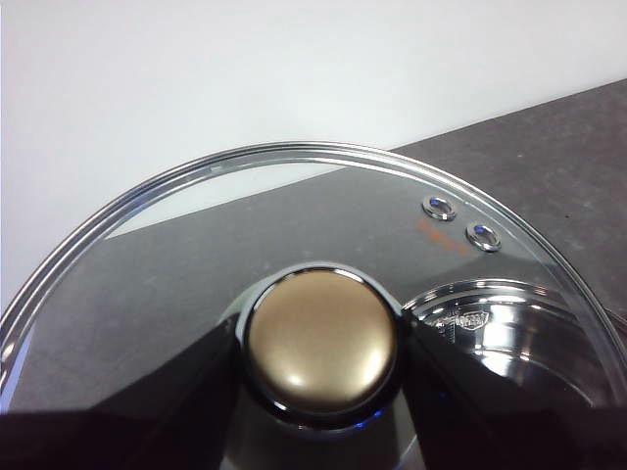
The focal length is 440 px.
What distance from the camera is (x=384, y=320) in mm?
110

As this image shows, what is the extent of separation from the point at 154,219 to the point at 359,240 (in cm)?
42.4

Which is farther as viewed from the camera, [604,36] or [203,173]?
[604,36]

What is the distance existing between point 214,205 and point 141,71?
0.265 meters

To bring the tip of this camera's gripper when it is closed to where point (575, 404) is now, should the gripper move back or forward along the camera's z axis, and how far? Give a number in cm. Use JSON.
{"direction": "forward", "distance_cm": 6.1}

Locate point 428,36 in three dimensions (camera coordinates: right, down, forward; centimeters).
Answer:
(18.3, -33.9, 76.1)

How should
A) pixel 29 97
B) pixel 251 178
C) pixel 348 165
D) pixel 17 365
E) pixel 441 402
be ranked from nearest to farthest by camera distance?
1. pixel 441 402
2. pixel 17 365
3. pixel 348 165
4. pixel 29 97
5. pixel 251 178

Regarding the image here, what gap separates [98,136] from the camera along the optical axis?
2.325 feet

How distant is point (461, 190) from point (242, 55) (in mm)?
594

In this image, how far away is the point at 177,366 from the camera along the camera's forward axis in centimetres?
9.6

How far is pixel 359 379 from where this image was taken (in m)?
0.100

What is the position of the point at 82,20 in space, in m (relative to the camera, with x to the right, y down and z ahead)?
(-0.327, -0.297, 0.613)

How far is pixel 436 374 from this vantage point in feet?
0.309

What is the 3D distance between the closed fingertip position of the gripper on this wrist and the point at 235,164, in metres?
0.096

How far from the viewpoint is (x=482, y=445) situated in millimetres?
76

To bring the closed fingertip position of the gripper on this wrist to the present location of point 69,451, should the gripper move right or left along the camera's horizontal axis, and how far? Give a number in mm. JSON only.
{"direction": "left", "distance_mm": 29}

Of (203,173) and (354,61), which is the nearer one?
(203,173)

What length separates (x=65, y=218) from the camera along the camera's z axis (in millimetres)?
769

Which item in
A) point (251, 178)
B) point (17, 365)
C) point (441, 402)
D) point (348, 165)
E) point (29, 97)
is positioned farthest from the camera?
point (251, 178)

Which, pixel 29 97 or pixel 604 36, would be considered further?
pixel 604 36

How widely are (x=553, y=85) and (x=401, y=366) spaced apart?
3.188 feet

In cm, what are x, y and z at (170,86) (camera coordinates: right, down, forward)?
(-23.3, -23.3, 69.6)

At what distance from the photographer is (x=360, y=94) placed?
31.18 inches

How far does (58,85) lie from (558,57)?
875 millimetres

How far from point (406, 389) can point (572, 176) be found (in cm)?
73.1

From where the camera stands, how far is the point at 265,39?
69.3 centimetres

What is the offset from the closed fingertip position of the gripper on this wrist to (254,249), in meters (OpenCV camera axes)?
(-0.105, -0.006, 0.565)
